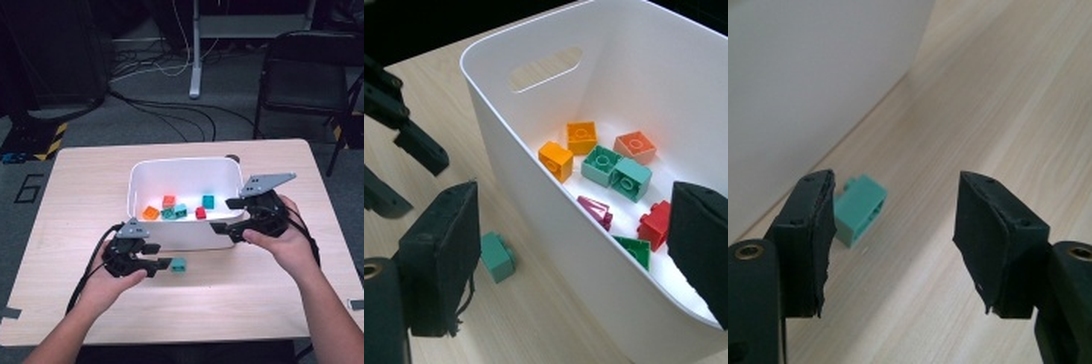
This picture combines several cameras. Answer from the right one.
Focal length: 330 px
Operator: ok so the teal brick near column 857, row 210 and the surface at column 810, row 197, which one is further away from the camera in this shot
Robot: As for the teal brick near column 857, row 210 and the surface at column 810, row 197, the farther away is the teal brick near column 857, row 210.
Operator: The surface at column 859, row 97 and the surface at column 994, row 149: which one is nearer to the camera?
Robot: In the depth comparison of the surface at column 859, row 97 and the surface at column 994, row 149, the closer one is the surface at column 859, row 97.
Operator: checking depth order, the surface at column 765, row 193 or the surface at column 892, row 91 nearer the camera?
Robot: Of the surface at column 765, row 193 and the surface at column 892, row 91, nearest the camera position is the surface at column 765, row 193.
Operator: The surface at column 751, row 194 to the teal brick near column 857, row 210, how far?
Robot: The segment joining the surface at column 751, row 194 and the teal brick near column 857, row 210 has a length of 5.6 cm.
Operator: What's the camera depth reading for the surface at column 774, row 53?
Robot: In camera coordinates, the surface at column 774, row 53 has a depth of 10.4 cm.
Operator: What's the depth to the surface at column 751, row 194?
Robot: Measured from the camera, the surface at column 751, row 194 is 15.9 cm away.
Operator: If you measured straight from the surface at column 765, row 193 to the surface at column 859, row 97 with a ruler, what would you get?
Robot: From the surface at column 765, row 193 to the surface at column 859, row 97 it is 8.1 cm.
